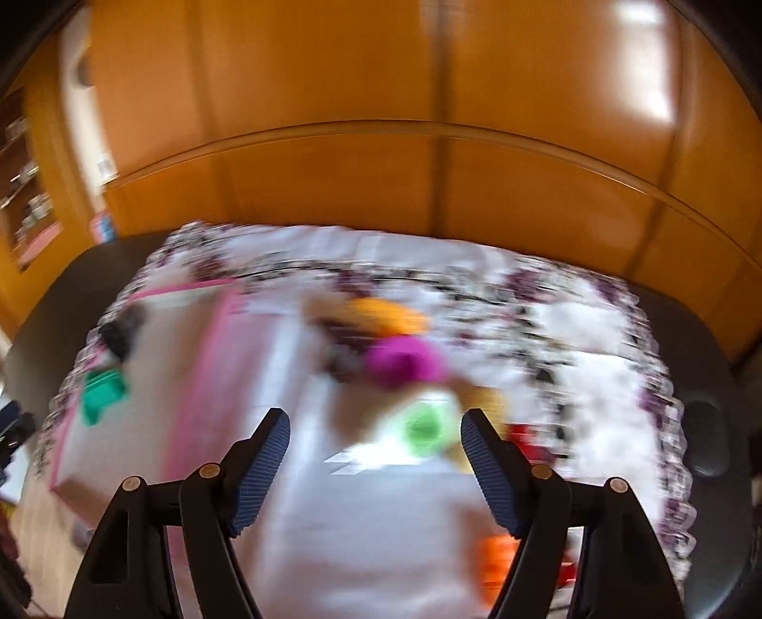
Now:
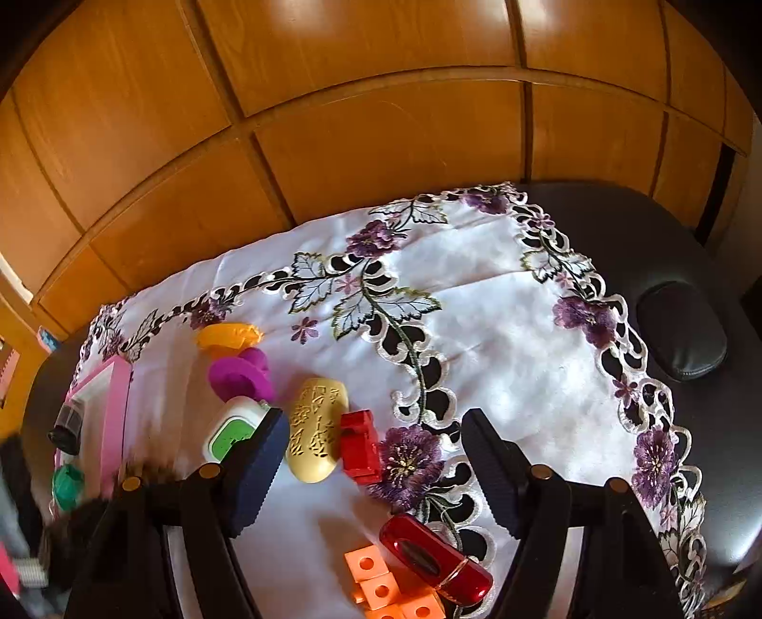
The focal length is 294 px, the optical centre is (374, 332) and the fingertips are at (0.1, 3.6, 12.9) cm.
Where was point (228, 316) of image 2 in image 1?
[379, 295]
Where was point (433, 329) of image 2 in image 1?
[564, 379]
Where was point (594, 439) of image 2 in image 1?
[642, 491]
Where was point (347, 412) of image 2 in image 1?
[505, 422]
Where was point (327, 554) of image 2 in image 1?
[458, 540]
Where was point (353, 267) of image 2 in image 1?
[508, 303]
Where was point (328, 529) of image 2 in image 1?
[464, 517]
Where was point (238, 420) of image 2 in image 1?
[427, 404]
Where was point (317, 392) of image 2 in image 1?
[487, 399]
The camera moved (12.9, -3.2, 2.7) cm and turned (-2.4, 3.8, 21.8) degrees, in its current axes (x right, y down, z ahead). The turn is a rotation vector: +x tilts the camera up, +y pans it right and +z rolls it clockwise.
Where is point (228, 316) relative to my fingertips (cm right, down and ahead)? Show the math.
In image 1: (379, 295)
Lens distortion: too large to triangulate
Estimated depth: about 29.9 cm
Right of the camera: about -16.3 cm
Down from the camera: about -1.8 cm
From the fingertips = (right, down, depth) - fingertips = (-16.3, -1.8, 29.9) - (0.1, 3.6, 12.9) = (-16.4, -5.4, 17.0) cm
Between the fingers? no
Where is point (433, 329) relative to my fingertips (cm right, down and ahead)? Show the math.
In image 1: (564, 379)
Lens distortion: too large to triangulate
Estimated depth: about 23.3 cm
Right of the camera = (x - centre x) * depth / focal length = (433 - 374) * 23.3 / 294 = 4.7 cm
Down from the camera = (y - centre y) * depth / focal length = (329 - 332) * 23.3 / 294 = -0.2 cm
From the fingertips = (right, down, depth) - fingertips = (4.7, -0.2, 23.3) - (0.1, 3.6, 12.9) = (4.6, -3.8, 10.4) cm
Between the fingers? no
